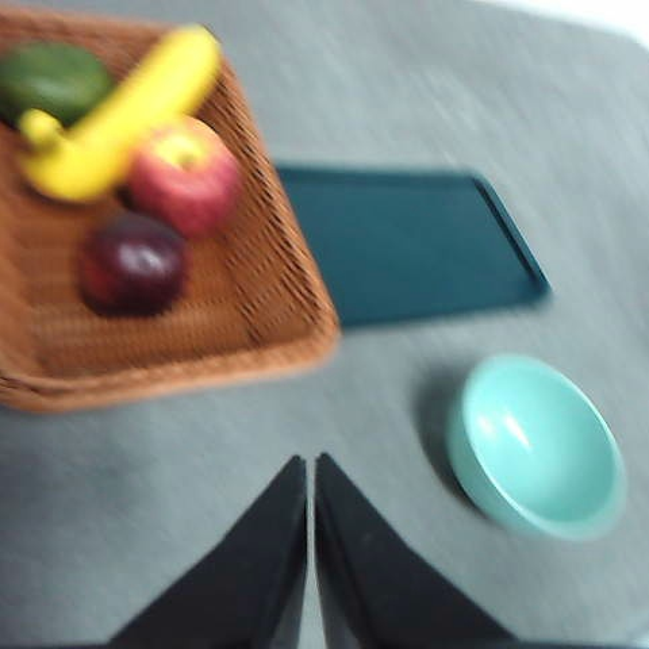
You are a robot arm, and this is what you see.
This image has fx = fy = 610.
If you stood opposite the camera facing the lens, which side is the dark maroon plum on, right or left? -> right
If the green fruit near [46, 79] is struck on the side facing away from the red apple, which way does it get knocked from the camera's view, right or left? -> right
To centre the dark maroon plum, which direction would be counterproductive to pan, left or right? -> right
From the camera's view, to sweep the banana away from the gripper, do you sweep to the right? -> no
